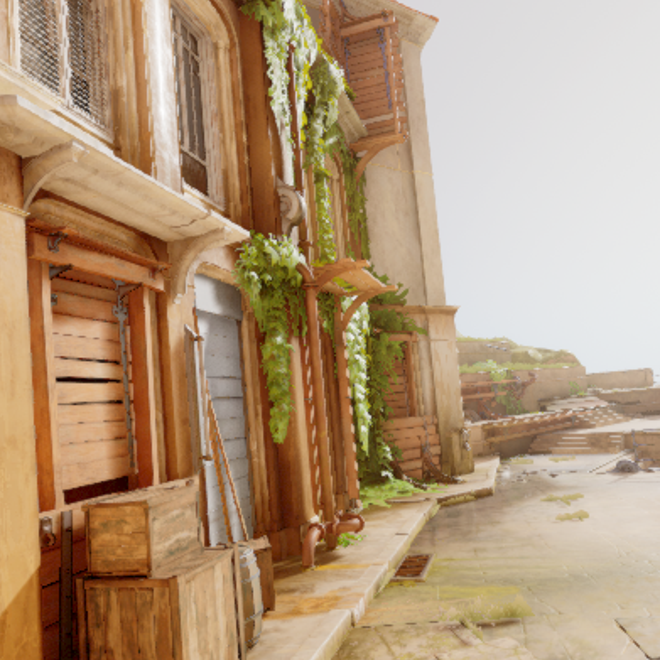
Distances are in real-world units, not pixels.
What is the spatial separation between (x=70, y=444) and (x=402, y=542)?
482 centimetres

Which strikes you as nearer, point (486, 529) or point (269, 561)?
point (269, 561)

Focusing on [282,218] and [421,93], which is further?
[421,93]

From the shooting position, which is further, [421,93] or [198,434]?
[421,93]

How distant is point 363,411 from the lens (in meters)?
11.4

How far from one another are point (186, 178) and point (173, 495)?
4815mm

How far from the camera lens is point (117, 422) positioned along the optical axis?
5.34 m

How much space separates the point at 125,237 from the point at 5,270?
6.27ft

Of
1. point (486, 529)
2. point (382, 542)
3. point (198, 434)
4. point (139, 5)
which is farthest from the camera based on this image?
point (486, 529)

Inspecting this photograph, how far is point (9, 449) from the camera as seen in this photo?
372 centimetres

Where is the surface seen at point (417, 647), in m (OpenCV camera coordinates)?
(0.81, 2.88, 4.65)

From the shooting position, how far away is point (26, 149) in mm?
4110

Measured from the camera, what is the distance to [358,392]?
452 inches

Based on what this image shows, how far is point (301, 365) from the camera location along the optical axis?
29.4 ft

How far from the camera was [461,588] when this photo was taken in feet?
19.7

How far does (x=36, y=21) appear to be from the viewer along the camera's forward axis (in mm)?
5400

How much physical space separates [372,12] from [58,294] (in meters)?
13.7

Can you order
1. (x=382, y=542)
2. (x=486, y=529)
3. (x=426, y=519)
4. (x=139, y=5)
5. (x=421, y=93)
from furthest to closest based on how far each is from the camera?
(x=421, y=93) > (x=426, y=519) > (x=486, y=529) > (x=382, y=542) > (x=139, y=5)

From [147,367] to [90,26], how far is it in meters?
3.73

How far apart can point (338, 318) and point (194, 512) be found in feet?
22.5

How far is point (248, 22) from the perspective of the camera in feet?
29.3

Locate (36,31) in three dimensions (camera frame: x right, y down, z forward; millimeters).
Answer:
(-2718, -2790, 5632)

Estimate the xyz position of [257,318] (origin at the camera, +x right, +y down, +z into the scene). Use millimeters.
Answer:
(-968, -138, 7753)
